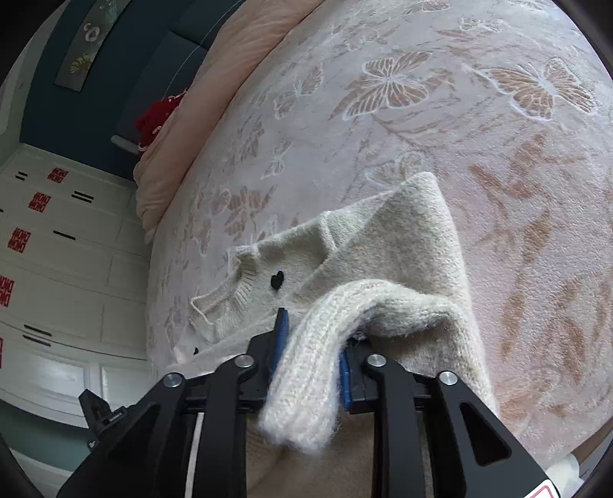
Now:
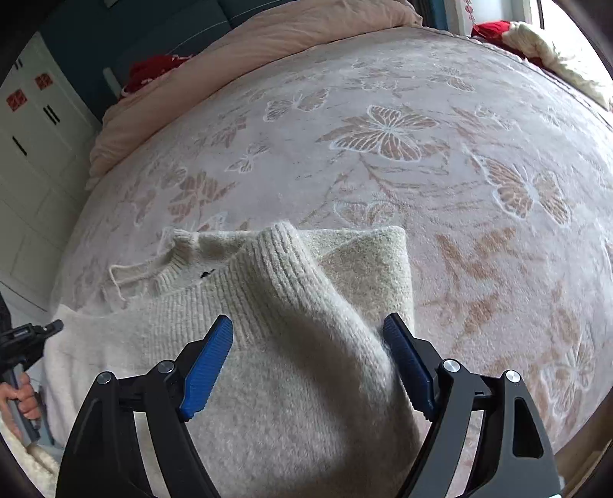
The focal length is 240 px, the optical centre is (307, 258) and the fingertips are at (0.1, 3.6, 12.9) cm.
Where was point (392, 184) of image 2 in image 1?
[411, 132]
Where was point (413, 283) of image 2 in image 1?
[459, 224]
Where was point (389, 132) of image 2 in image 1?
[390, 81]
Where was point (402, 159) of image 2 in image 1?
[412, 103]
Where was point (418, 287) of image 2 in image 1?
[466, 227]
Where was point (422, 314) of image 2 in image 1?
[477, 254]
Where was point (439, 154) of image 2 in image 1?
[444, 84]
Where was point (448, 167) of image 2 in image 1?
[457, 93]
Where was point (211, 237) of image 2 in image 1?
[267, 243]
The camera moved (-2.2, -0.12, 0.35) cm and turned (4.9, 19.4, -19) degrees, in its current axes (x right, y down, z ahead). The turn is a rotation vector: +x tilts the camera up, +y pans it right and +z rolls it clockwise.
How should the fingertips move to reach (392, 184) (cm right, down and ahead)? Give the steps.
Same point in image 1: (411, 132)
Lens distortion: too large to triangulate
Depth ≈ 19.7 cm
Right of the camera ≈ 7.6 cm
Down from the camera ≈ -6.6 cm
From the fingertips = (right, down, depth) − fingertips = (7.6, -6.6, 19.7) − (0.1, 3.6, 12.9) = (7.5, -10.2, 6.8) cm
Is that point where the fingertips would close? no
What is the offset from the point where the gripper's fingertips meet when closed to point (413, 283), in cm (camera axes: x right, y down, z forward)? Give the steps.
Same point in image 1: (459, 224)
Lens distortion: too large to triangulate
Depth ≈ 14.7 cm
Right of the camera ≈ 7.1 cm
Down from the camera ≈ 1.7 cm
From the fingertips = (right, down, depth) − fingertips = (7.1, 1.7, 14.7) − (0.1, 3.6, 12.9) = (7.0, -1.9, 1.8) cm
Is that point where the fingertips would close? no
